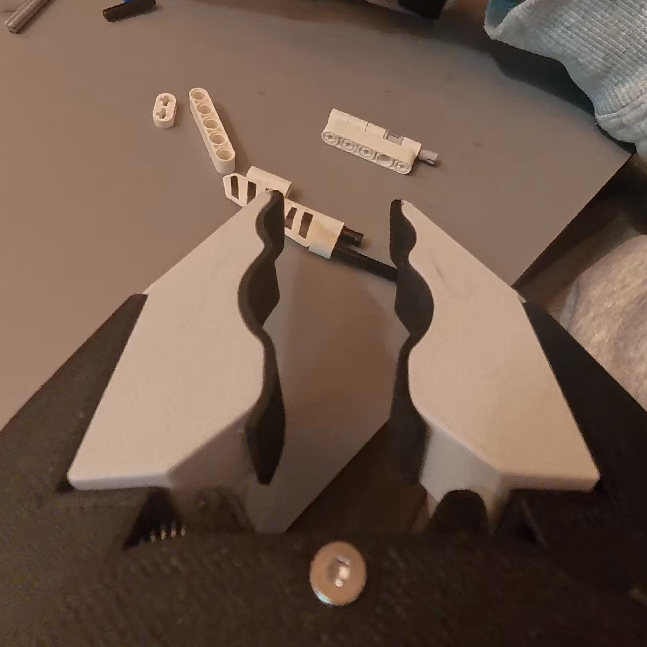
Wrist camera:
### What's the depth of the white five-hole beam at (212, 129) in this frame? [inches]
Approx. 6.8 in.

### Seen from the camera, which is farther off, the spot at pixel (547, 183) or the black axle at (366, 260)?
The spot at pixel (547, 183).

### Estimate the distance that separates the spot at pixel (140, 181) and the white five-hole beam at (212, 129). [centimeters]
Approx. 3.3 cm.

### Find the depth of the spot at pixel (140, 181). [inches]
Approx. 6.6 in.

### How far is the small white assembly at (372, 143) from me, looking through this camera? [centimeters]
Approx. 18.5 cm.

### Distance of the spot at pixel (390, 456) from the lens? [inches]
Approx. 5.8 in.

